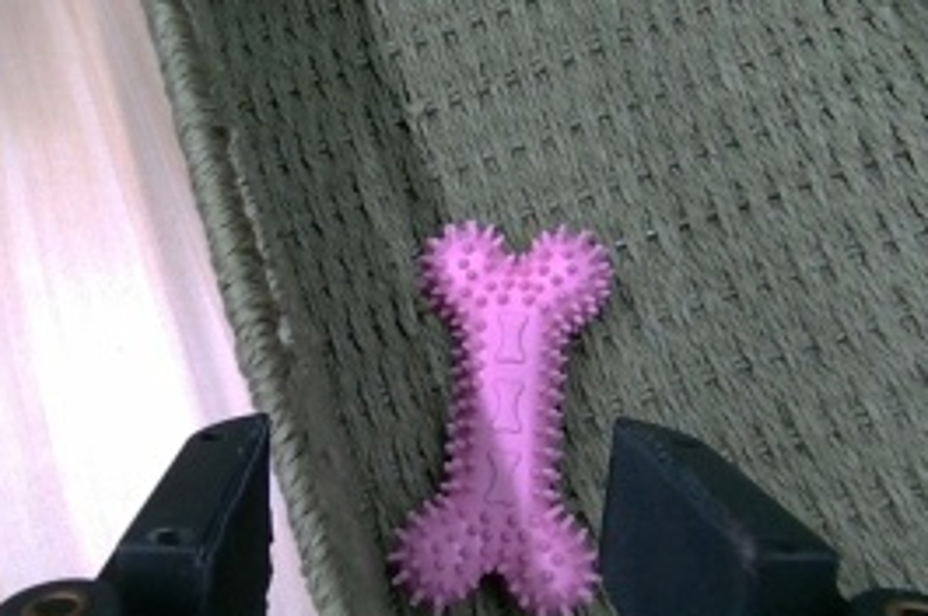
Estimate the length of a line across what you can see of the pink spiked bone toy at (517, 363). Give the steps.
Actual size ≈ 9.4 cm
Edge pixels: (493, 573), (530, 250)
Size in pixels = √((530 − 493)² + (573 − 250)²) = 325 px
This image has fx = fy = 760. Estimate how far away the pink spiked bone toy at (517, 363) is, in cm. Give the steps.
Distance = focal length × actual size ÷ size in pixels = 760 × 9.4 ÷ 325 = 22.0 cm
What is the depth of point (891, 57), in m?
0.25
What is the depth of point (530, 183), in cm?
26.0
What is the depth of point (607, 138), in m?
0.26
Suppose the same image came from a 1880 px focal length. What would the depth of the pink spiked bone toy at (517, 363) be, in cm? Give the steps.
Distance = focal length × actual size ÷ size in pixels = 1880 × 9.4 ÷ 325 = 54.4 cm
